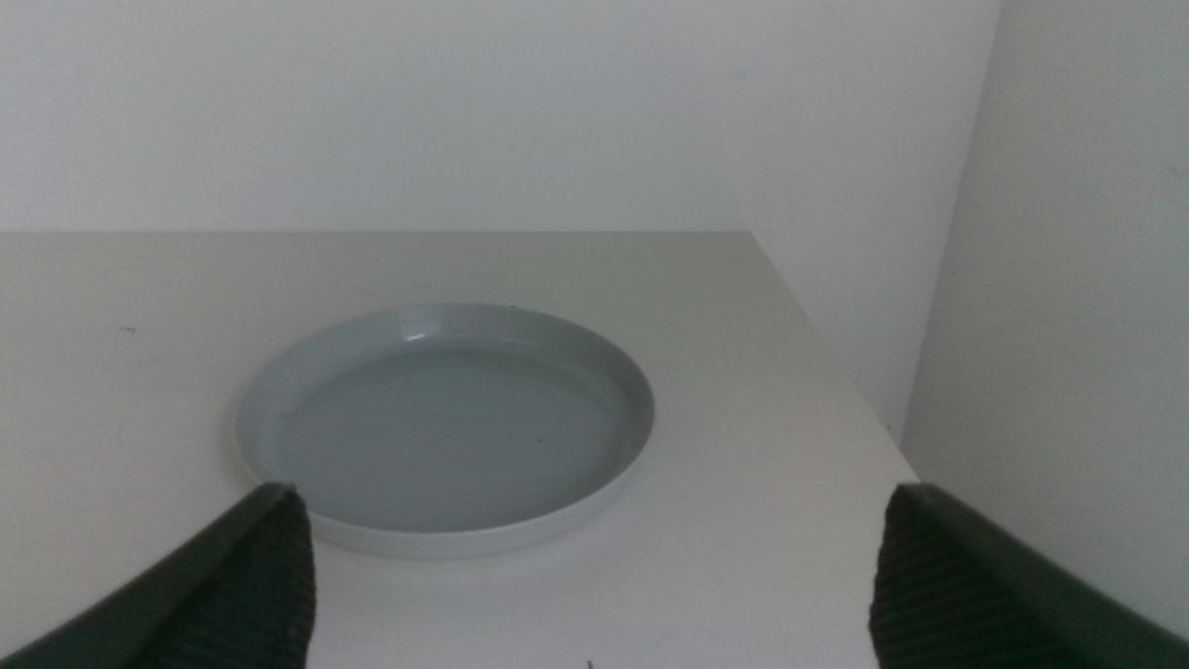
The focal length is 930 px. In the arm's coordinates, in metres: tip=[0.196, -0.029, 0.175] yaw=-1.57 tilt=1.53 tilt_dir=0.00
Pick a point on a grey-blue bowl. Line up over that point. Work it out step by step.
Grey-blue bowl: at (444, 422)
Where the gripper would land: below the image
Offset right in the image ≈ -0.057 m
Offset up in the image ≈ 0.284 m
Image right, in the arm's axes = (cos(yaw), sin(yaw)) = (cos(-1.57), sin(-1.57)) = (0.001, -1.000)
Image up, in the arm's axes = (-sin(yaw), cos(yaw)) = (1.000, 0.001)
Move = offset right * image right + offset up * image up = -0.057 * (0.001, -1.000) + 0.284 * (1.000, 0.001) = (0.284, 0.057) m
New position = tip + move = (0.196, -0.029) + (0.284, 0.057) = (0.480, 0.028) m
Distance to move = sqrt(0.284^2 + 0.057^2) = 0.290 m
Lined up already (within 0.02 m)? 0.290 >= 0.02, so no
